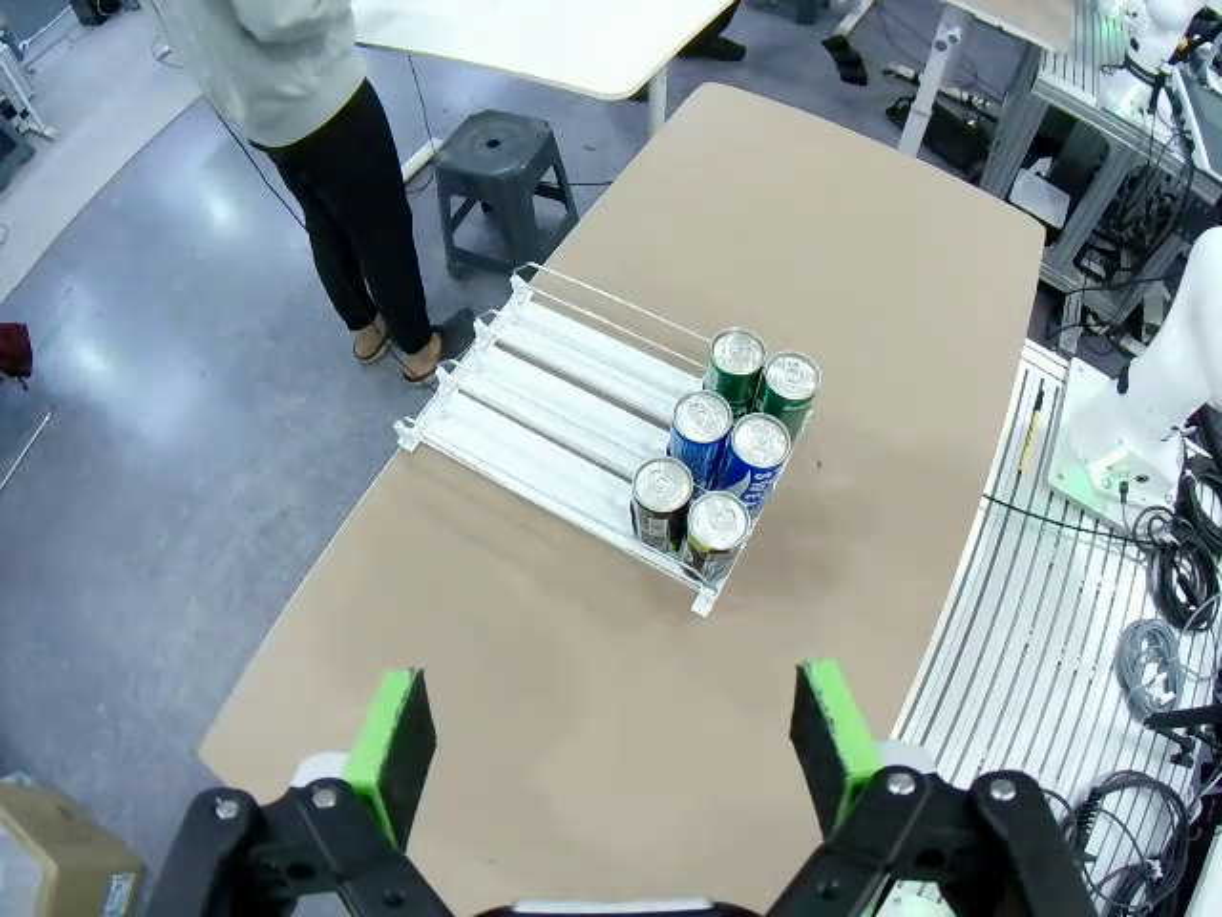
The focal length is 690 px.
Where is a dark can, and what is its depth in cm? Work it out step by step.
Pixel: (701, 421)
Opposite edges: (671, 430), (724, 445)
Span in pixels = sqrt((724 - 671)**2 + (445 - 430)**2) = 55 px
Physical span ~ 4.7 cm
Depth = focal length * physical span / span in pixels = 690 * 4.7 / 55 = 59.0 cm
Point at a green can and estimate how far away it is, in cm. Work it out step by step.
Pixel: (736, 352)
Opposite edges: (710, 366), (758, 377)
Span in pixels = sqrt((758 - 710)**2 + (377 - 366)**2) = 49 px
Physical span ~ 4.5 cm
Depth = focal length * physical span / span in pixels = 690 * 4.5 / 49 = 63.4 cm
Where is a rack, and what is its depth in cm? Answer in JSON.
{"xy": [558, 402], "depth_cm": 74.9}
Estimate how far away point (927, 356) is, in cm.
77.4
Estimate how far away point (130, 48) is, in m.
2.934
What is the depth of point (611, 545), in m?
0.688
